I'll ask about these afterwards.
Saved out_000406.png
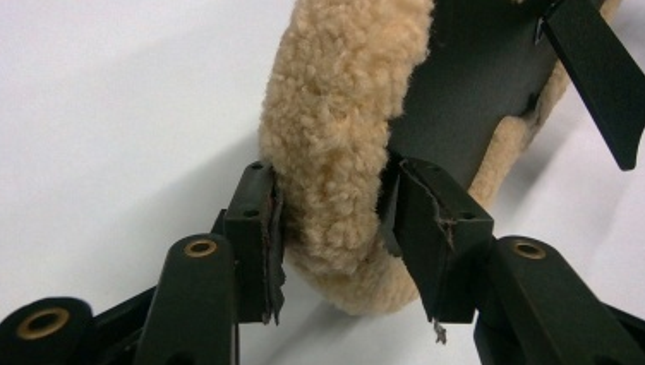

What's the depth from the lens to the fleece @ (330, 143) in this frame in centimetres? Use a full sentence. Looking through the camera, the fleece @ (330, 143) is about 8.0 cm away.
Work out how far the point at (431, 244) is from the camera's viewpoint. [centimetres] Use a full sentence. From the look of it, the point at (431, 244) is 7.9 cm from the camera.
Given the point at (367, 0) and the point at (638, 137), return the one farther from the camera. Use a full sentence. In this photo, of the point at (367, 0) and the point at (638, 137), the more distant one is the point at (638, 137).
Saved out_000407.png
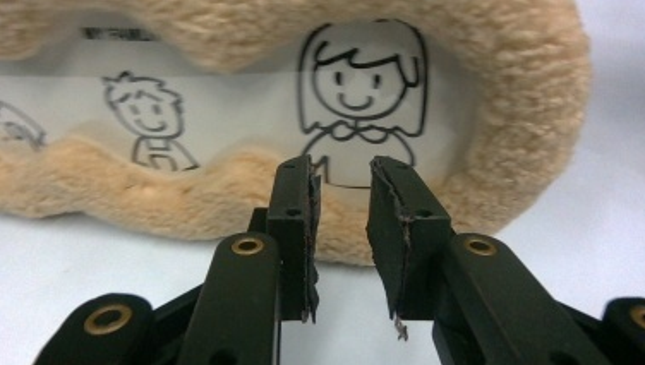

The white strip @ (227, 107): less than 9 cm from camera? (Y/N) N
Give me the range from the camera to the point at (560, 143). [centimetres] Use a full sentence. Seen from the camera, the point at (560, 143) lies at a depth of 10.6 cm.
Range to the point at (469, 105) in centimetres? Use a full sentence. The z-distance from the camera to the point at (469, 105) is 11.6 cm.
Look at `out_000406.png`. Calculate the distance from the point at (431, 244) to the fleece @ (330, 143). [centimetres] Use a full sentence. The actual distance between the point at (431, 244) and the fleece @ (330, 143) is close to 3.0 cm.
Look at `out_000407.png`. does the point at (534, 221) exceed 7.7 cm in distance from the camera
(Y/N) Y
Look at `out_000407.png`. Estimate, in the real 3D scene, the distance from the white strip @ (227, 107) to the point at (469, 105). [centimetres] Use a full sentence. The estimated distance from the point at (469, 105) to the white strip @ (227, 107) is 8.4 cm.
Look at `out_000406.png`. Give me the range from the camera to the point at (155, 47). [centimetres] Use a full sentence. Measured from the camera, the point at (155, 47) is 22.8 cm away.
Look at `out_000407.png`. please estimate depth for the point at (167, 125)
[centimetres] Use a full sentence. The distance from the camera to the point at (167, 125) is 14.7 cm.
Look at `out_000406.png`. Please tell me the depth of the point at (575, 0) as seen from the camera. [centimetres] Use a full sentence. Looking through the camera, the point at (575, 0) is about 14.4 cm away.
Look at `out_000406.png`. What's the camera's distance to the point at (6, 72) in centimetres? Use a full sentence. Along the camera's viewing axis, the point at (6, 72) is 19.7 cm out.
